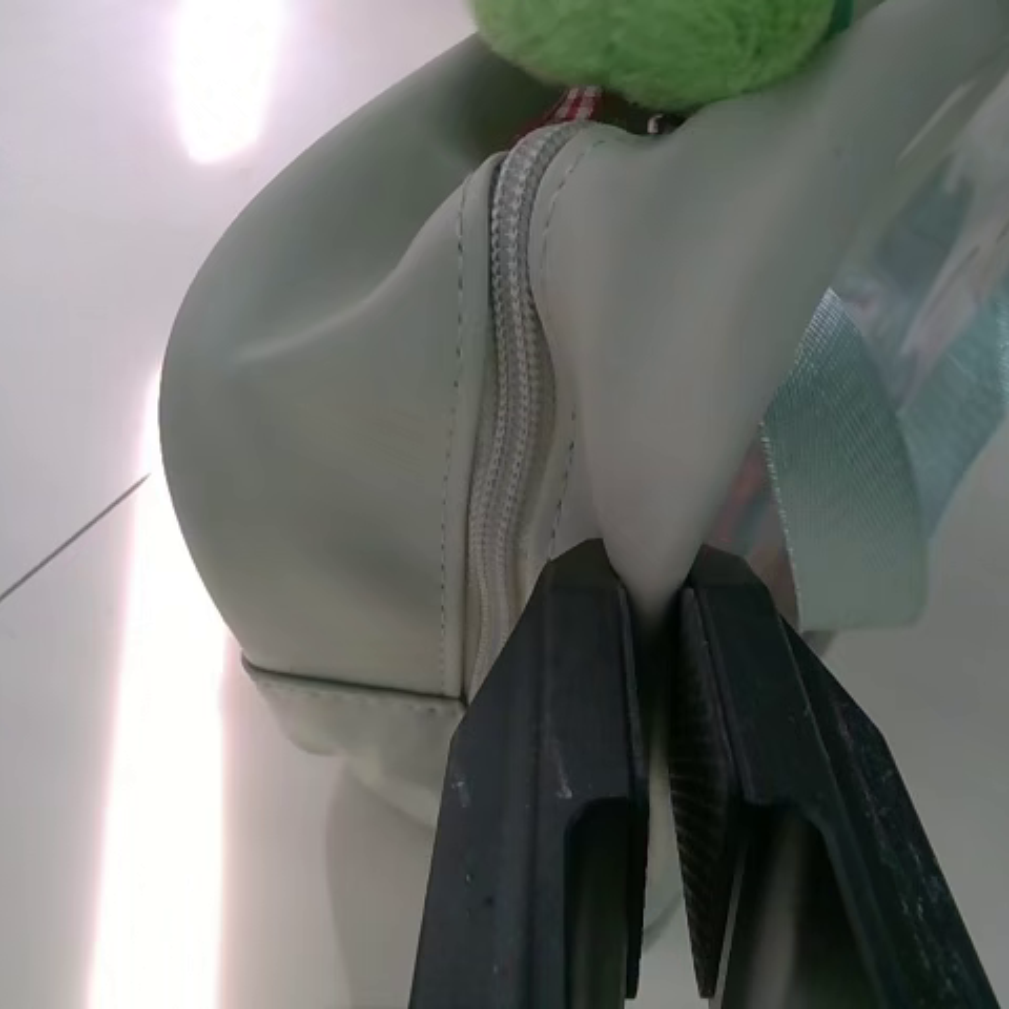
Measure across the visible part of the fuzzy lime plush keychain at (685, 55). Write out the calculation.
Actual span ≈ 3.6 cm
Edge pixels: (503, 55), (810, 55)
Span in pixels = 810 − 503 = 307 px
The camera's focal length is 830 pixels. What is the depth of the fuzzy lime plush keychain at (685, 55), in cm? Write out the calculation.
Distance from the camera = focal length × actual span ÷ span in pixels = 830 × 3.6 ÷ 307 = 9.7 cm
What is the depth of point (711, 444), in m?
0.080
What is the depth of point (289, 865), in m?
0.196
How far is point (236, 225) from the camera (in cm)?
11.4
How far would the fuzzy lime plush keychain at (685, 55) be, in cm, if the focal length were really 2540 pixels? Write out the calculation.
Distance from the camera = focal length × actual span ÷ span in pixels = 2540 × 3.6 ÷ 307 = 29.8 cm
